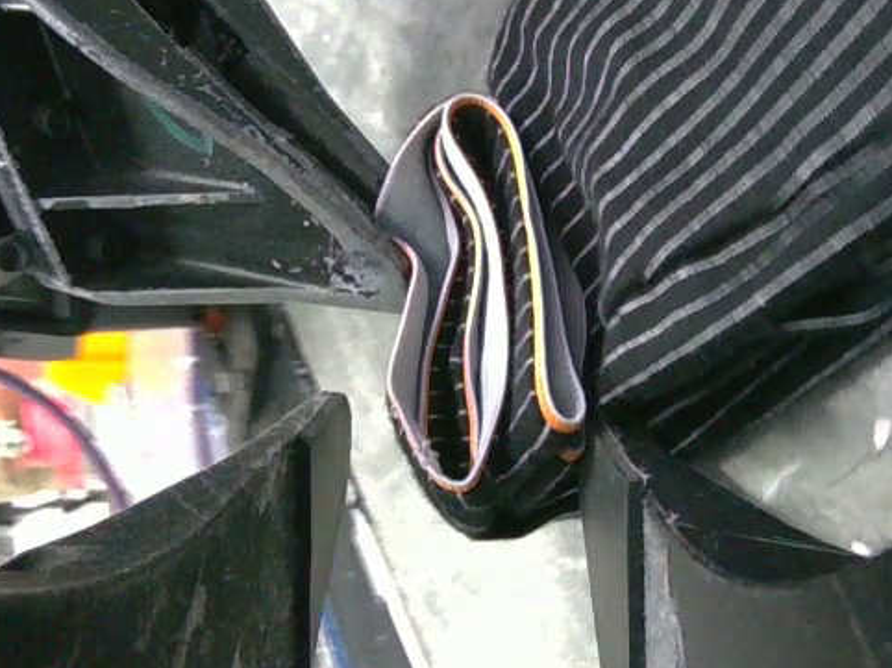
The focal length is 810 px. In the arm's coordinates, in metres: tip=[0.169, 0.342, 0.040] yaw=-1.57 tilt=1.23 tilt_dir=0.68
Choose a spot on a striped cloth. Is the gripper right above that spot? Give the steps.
Striped cloth: at (842, 67)
Where the gripper would land: (464, 413)
Error right in the image ≈ 0.067 m
Error up in the image ≈ 0.050 m
Image right, in the arm's axes = (cos(yaw), sin(yaw)) = (cos(-1.57), sin(-1.57)) = (0.001, -1.000)
Image up, in the arm's axes = (-sin(yaw), cos(yaw)) = (1.000, 0.001)
Move = error right × image right + error up × image up = 0.067 × (0.001, -1.000) + 0.050 × (1.000, 0.001) = (0.050, -0.067) m
Goal = tip + move = (0.169, 0.342) + (0.050, -0.067) = (0.219, 0.275) m
Distance to move = √(0.050² + (-0.067)²) = 0.084 m
Lined up (within 0.02 m)? 0.084 ≥ 0.02, so no
